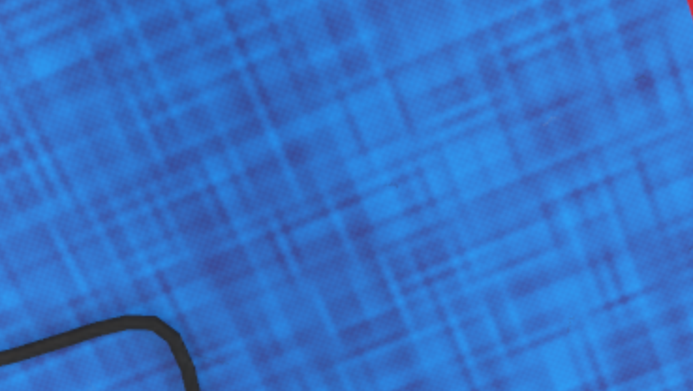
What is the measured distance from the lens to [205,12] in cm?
18.8

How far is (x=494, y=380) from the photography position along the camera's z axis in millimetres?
222

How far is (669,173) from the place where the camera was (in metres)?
0.212

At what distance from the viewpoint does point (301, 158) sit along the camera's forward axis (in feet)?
0.656

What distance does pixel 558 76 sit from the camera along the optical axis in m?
0.202

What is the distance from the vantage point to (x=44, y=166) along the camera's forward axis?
0.631 feet

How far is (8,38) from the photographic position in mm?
184

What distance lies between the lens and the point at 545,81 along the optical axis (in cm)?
20.2

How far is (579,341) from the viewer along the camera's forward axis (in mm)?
222
